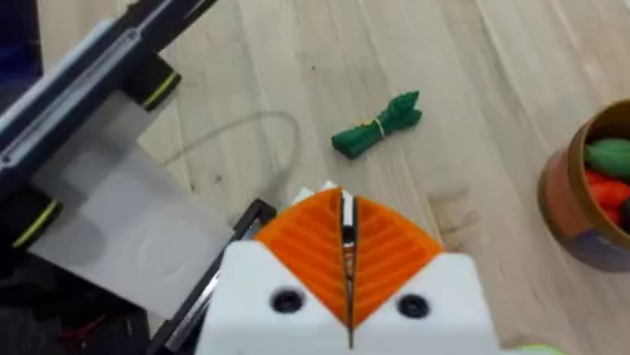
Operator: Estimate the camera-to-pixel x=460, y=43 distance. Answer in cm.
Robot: 52.7 centimetres.
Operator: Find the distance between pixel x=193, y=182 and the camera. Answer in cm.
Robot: 47.3 centimetres.
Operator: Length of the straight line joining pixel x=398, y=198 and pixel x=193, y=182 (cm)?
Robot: 21.0 centimetres.
